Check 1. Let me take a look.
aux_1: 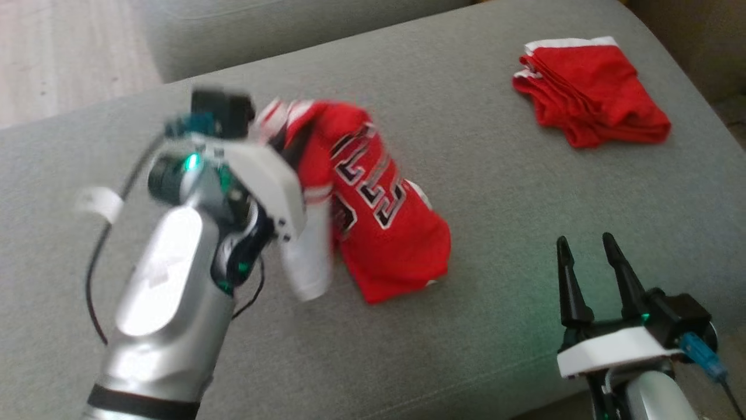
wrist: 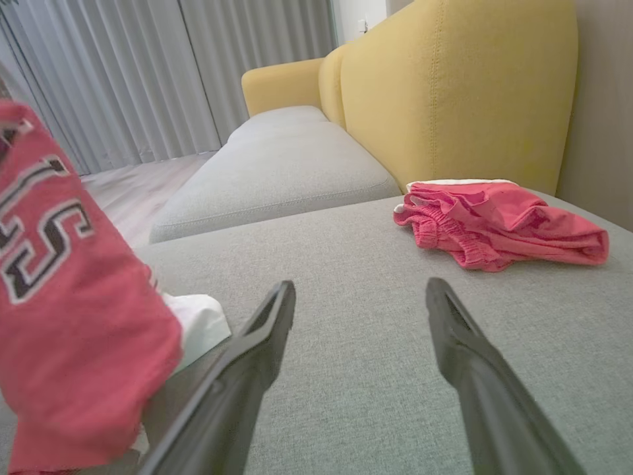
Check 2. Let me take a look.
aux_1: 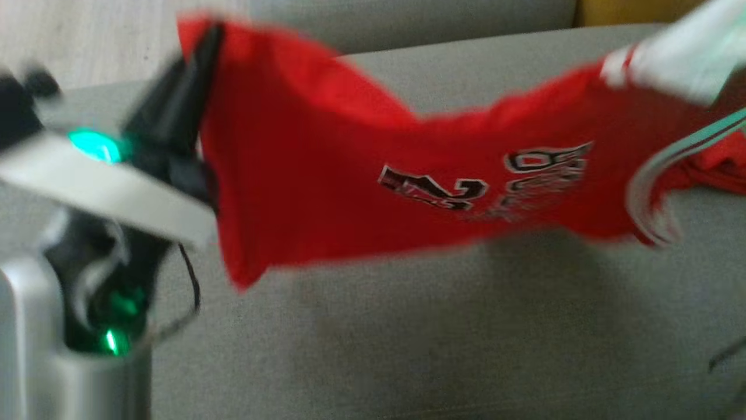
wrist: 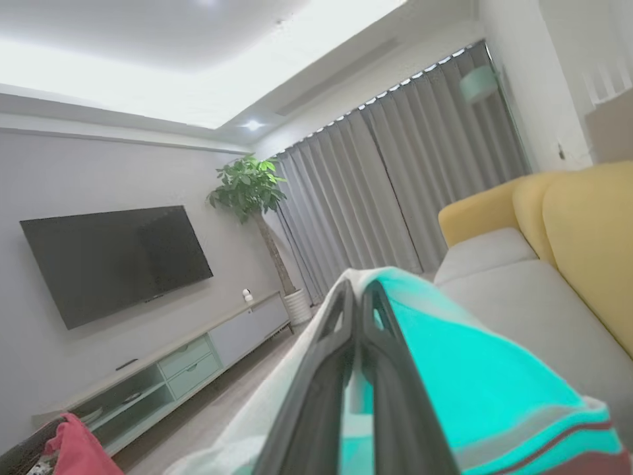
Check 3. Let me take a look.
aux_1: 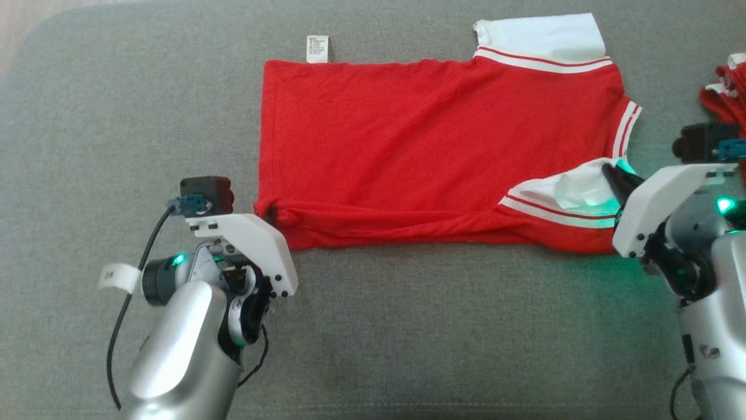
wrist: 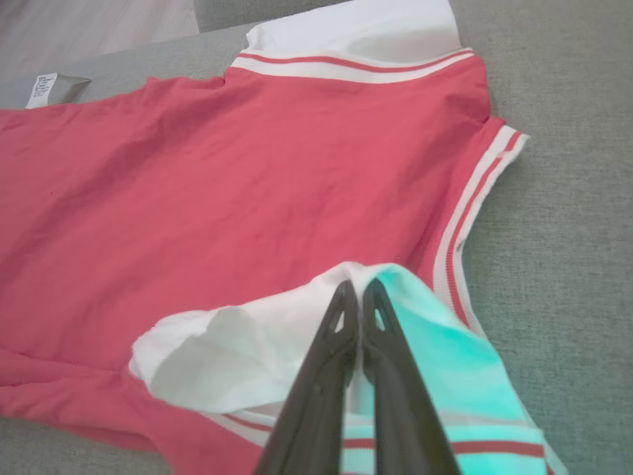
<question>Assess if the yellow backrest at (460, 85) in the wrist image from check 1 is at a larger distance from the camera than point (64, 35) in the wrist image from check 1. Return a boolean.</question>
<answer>false</answer>
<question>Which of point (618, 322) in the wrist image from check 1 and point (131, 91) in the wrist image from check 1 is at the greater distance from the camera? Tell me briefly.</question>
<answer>Point (131, 91) in the wrist image from check 1 lies farther out.</answer>
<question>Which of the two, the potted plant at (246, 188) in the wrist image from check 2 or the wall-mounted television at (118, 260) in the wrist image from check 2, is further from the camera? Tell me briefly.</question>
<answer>Looks like the potted plant.</answer>
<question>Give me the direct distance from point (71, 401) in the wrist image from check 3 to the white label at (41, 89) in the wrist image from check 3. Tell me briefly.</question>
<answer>Roughly 0.34 metres in a straight line.</answer>
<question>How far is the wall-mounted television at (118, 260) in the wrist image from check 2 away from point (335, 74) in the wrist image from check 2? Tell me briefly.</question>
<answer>My estimate is 2.72 metres.</answer>
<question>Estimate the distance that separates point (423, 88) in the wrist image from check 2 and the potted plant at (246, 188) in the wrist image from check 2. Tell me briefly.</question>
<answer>They're about 2.19 metres apart.</answer>
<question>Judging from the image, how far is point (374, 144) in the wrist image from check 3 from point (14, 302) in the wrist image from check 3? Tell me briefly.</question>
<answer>About 0.23 metres, straight-line.</answer>
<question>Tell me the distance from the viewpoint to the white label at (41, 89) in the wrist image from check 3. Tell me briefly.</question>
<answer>About 0.35 metres.</answer>
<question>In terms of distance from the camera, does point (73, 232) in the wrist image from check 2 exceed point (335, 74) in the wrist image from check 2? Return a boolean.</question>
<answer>false</answer>
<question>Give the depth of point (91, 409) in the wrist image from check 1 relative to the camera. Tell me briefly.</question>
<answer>Approximately 0.17 metres.</answer>
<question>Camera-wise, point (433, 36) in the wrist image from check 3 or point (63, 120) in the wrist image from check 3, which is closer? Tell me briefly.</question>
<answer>Point (433, 36) in the wrist image from check 3, I think.</answer>
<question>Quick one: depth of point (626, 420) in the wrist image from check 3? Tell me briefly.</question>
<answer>The depth is 0.10 metres.</answer>
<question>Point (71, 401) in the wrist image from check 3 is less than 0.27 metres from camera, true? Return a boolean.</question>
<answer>true</answer>
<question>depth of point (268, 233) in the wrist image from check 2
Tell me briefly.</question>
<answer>Depth: 3.88 metres.</answer>
